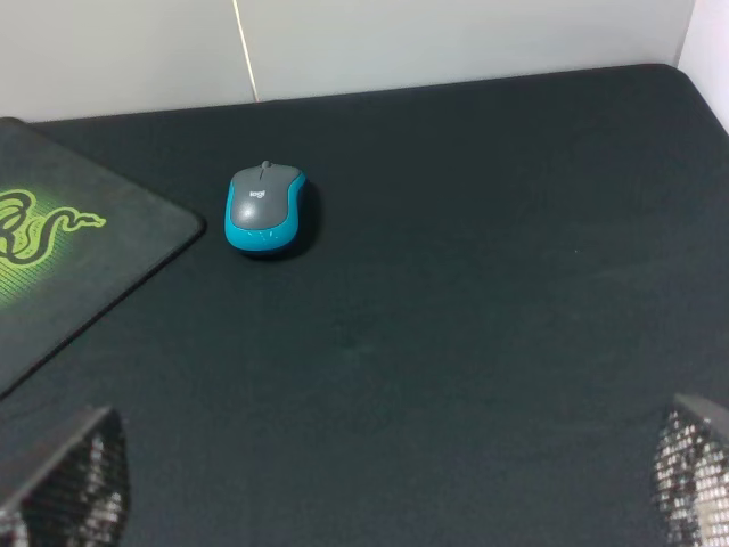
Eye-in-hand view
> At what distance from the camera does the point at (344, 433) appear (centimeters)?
40 centimeters
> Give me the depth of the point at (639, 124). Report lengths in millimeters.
582 millimeters
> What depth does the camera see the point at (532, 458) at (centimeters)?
38 centimeters
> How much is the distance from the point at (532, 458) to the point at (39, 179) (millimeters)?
457 millimeters
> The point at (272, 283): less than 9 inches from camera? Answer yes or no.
no
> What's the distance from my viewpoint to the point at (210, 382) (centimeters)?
44 centimeters
